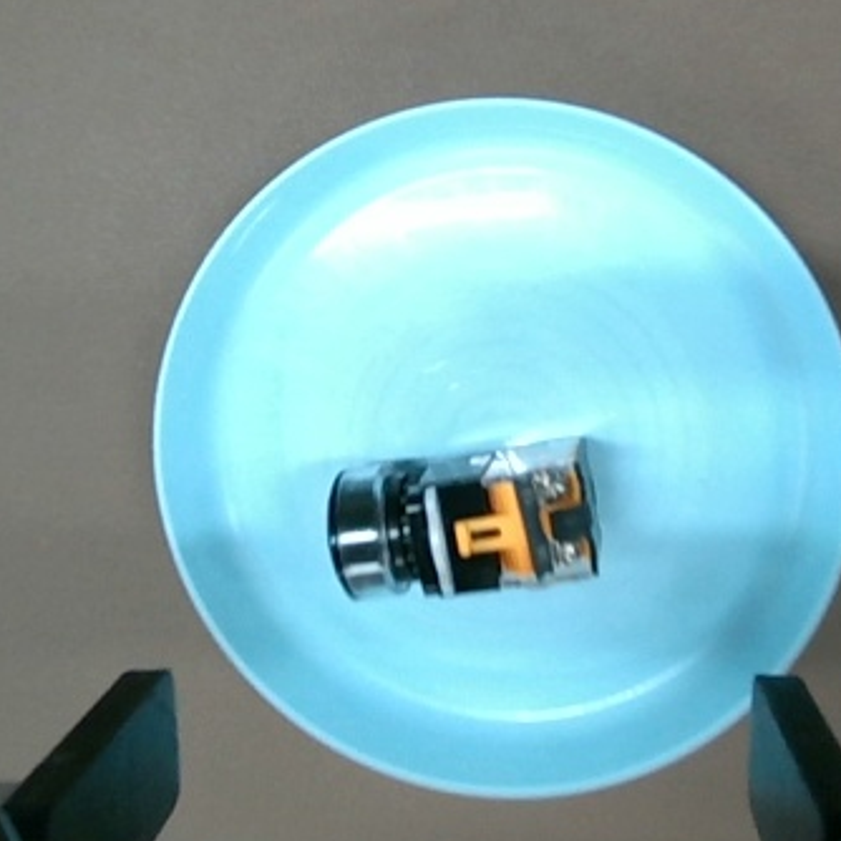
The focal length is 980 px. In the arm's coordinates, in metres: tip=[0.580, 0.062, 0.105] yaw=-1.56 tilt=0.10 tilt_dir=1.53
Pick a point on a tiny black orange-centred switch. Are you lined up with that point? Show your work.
Tiny black orange-centred switch: at (467, 527)
Going straight down, the gripper lands at: (512, 587)
Gap right in the image ≈ -0.011 m
Gap up in the image ≈ 0.015 m
Image right, in the arm's axes = (cos(yaw), sin(yaw)) = (cos(-1.56), sin(-1.56)) = (0.011, -1.000)
Image up, in the arm's axes = (-sin(yaw), cos(yaw)) = (1.000, 0.011)
Move = gap right * image right + gap up * image up = -0.011 * (0.011, -1.000) + 0.015 * (1.000, 0.011) = (0.015, 0.011) m
New position = tip + move = (0.580, 0.062) + (0.015, 0.011) = (0.595, 0.073) m
Length of the move = sqrt(0.015^2 + 0.011^2) = 0.019 m
Lined up (within 0.02 m)? 0.019 < 0.02, so yes
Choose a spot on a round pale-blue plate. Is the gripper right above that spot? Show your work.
Round pale-blue plate: at (718, 250)
Going straight down, the gripper lands at: (512, 587)
Gap right in the image ≈ 0.053 m
Gap up in the image ≈ 0.081 m
Image right, in the arm's axes = (cos(yaw), sin(yaw)) = (cos(-1.56), sin(-1.56)) = (0.011, -1.000)
Image up, in the arm's axes = (-sin(yaw), cos(yaw)) = (1.000, 0.011)
Move = gap right * image right + gap up * image up = 0.053 * (0.011, -1.000) + 0.081 * (1.000, 0.011) = (0.082, -0.052) m
New position = tip + move = (0.580, 0.062) + (0.082, -0.052) = (0.662, 0.010) m
Length of the move = sqrt(0.082^2 + (-0.052)^2) = 0.097 m
Lined up (within 0.02 m)? 0.097 >= 0.02, so no
